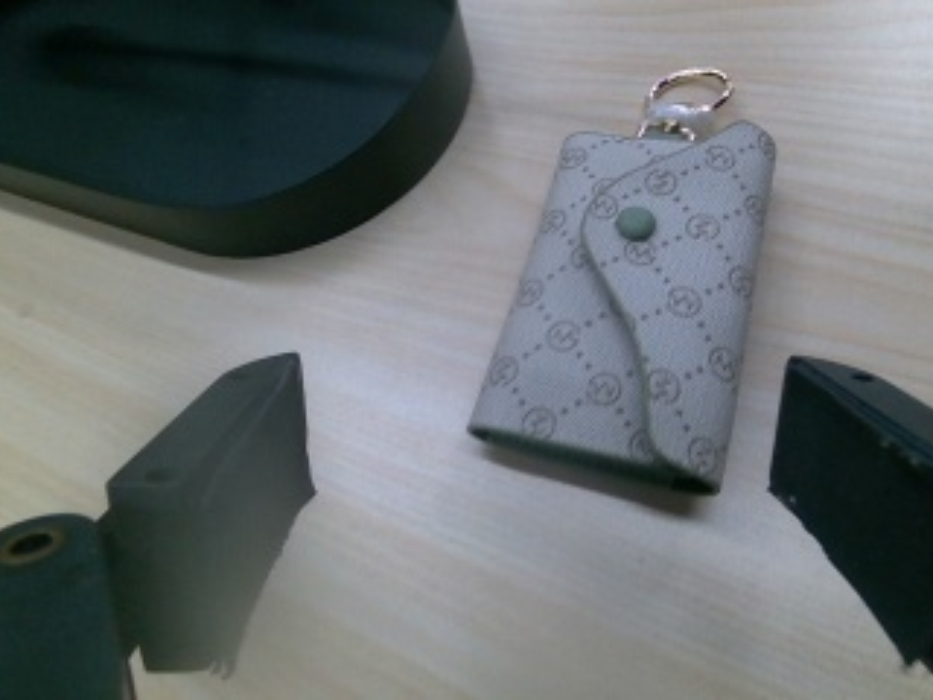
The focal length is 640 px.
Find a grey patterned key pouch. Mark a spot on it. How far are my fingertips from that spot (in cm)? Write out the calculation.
Where the fingertips would meet: pixel (533, 386), depth ≈ 11.2 cm
Grey patterned key pouch: pixel (610, 383), depth ≈ 16.0 cm
Ahead = object depth − fingertip depth = 16.0 − 11.2 = 4.8 cm
Right of the fingertips ≈ 2.3 cm
Down from the fingertips ≈ 0.2 cm
Total distance = √(ahead² + right² + down²) = √(4.8² + 2.3² + 0.2²) = 5.3 cm
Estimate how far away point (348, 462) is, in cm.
18.6
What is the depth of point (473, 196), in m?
0.221
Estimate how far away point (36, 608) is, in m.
0.053
